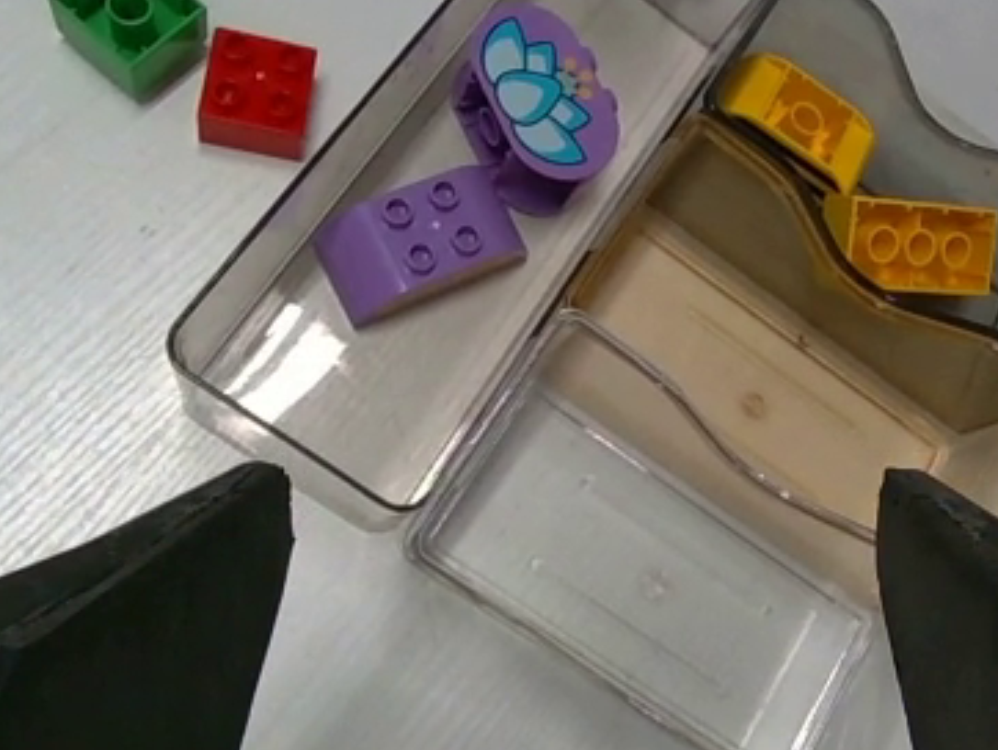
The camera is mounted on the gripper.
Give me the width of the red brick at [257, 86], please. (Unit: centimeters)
3.3 cm.
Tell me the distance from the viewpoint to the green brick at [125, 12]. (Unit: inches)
13.0 in.
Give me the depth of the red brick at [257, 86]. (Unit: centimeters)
33.4 cm.
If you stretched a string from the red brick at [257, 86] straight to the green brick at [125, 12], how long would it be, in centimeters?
4.6 cm.
